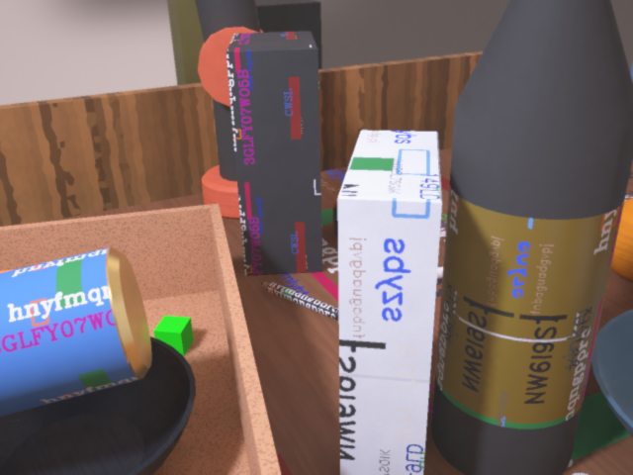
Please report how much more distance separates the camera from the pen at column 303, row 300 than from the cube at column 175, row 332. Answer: 2.4 inches.
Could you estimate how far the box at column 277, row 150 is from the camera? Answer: 18.7 inches.
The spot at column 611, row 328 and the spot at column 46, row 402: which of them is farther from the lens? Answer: The spot at column 611, row 328.
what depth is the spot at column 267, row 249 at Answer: 20.1 inches.
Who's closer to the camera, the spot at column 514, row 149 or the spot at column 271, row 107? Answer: The spot at column 514, row 149.
